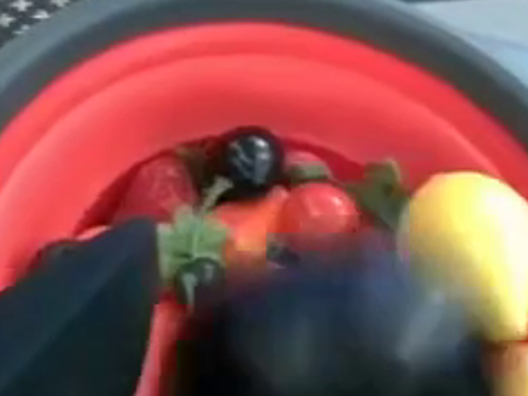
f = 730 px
Estimate how far from the lens the strawberry at (x=159, y=191) is. Answer in a sentence. -> The depth at the strawberry at (x=159, y=191) is 236 mm.
distance from the dark round fruit at (x=249, y=155) to the strawberry at (x=159, y=191)? Answer in a sentence. -> A straight line from the dark round fruit at (x=249, y=155) to the strawberry at (x=159, y=191) would be 31 mm long.
the dark round fruit at (x=249, y=155) how wide
Answer in a sentence. -> The dark round fruit at (x=249, y=155) is approximately 24 mm in width.
